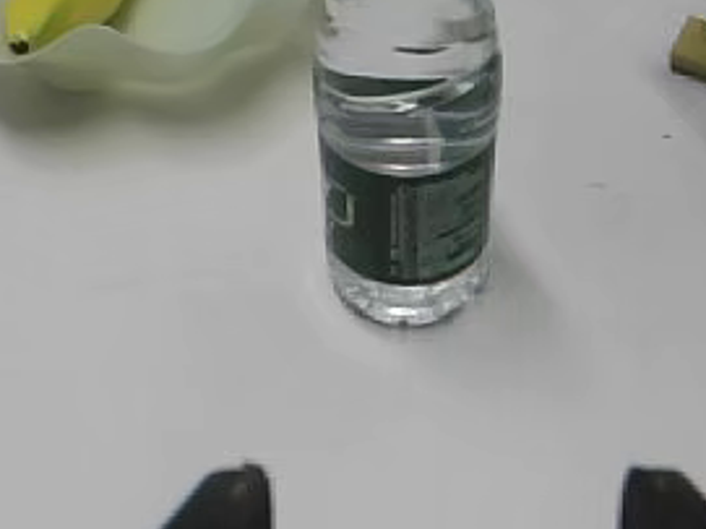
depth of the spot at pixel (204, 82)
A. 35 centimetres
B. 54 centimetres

B. 54 centimetres

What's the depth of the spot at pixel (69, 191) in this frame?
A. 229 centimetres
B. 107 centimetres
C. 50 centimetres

C. 50 centimetres

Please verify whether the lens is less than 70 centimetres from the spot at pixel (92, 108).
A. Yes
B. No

A. Yes

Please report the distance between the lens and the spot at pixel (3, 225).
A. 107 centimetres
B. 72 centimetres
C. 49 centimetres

C. 49 centimetres

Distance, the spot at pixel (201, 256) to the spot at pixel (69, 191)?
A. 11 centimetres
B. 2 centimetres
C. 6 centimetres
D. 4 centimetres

C. 6 centimetres

